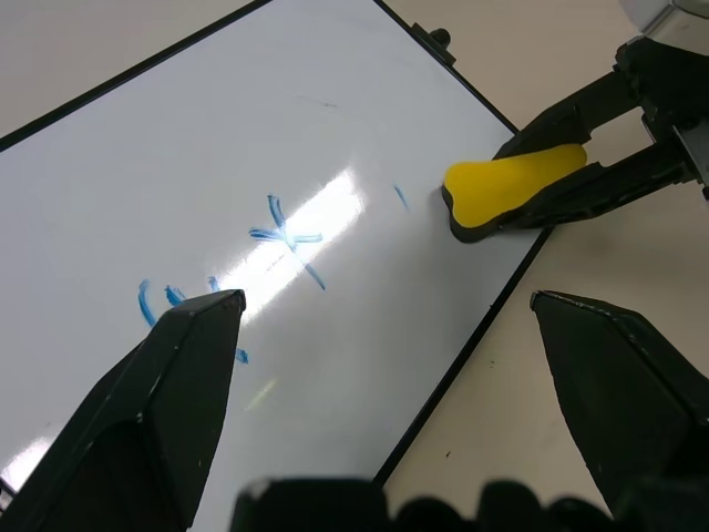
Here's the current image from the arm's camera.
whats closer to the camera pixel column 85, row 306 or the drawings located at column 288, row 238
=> Pixel column 85, row 306.
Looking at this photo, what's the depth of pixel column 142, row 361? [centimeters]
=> 6.6 cm.
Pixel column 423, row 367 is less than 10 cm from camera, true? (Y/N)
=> N.
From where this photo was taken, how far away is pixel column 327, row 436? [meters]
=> 0.167 m.
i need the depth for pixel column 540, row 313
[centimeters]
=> 10.4 cm.
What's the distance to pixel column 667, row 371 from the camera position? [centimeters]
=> 6.5 cm.
